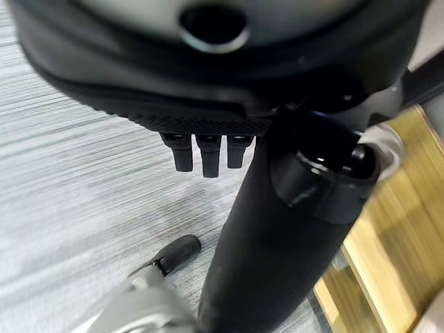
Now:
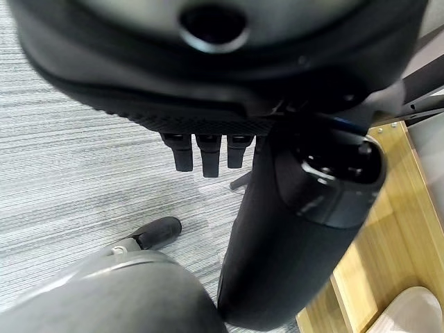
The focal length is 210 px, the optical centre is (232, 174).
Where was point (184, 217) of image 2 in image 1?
[201, 233]
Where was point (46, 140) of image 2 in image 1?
[60, 179]
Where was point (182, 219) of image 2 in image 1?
[199, 236]
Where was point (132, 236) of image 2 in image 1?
[153, 260]
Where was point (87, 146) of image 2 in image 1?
[99, 179]
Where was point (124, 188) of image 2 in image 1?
[140, 213]
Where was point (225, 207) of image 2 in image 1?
hidden
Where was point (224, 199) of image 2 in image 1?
hidden
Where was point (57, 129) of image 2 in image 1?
[69, 167]
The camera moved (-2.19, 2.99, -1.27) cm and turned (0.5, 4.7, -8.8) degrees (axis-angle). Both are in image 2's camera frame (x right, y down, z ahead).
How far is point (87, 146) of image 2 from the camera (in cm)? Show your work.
Same point in image 1: (99, 179)
Lens distortion: small
Corrected for the turn = (99, 179) rotated by (-0.5, -4.7, 8.8) degrees = (74, 158)
Shift in x = 74 - 87 = -13 px
Pixels from centre = 74 - 232 = -158 px
Depth = (focal length * move right - pixels from centre * move ahead) / shift = (210 * (-2.19) - (-158) * (-1.27)) / (-13) = (-459.9 - 200.66) / (-13) = -660.56 / (-13) = 50.8 cm
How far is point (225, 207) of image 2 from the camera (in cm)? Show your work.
Same point in image 1: hidden, so can't triangulate
Estimated depth ≈ 59.5 cm
